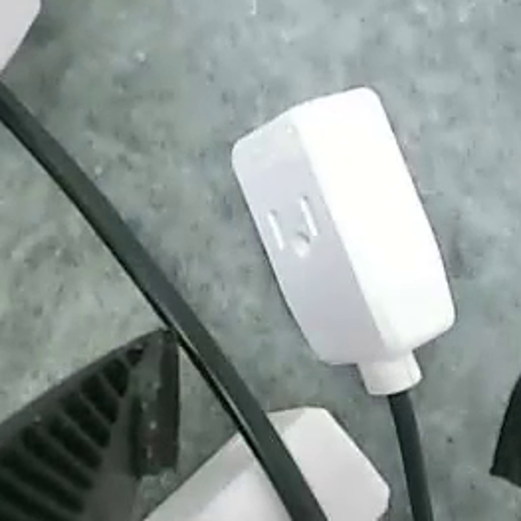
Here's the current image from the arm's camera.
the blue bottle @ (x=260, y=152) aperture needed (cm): not in this picture
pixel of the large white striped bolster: not in frame
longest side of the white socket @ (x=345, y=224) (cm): 5.8
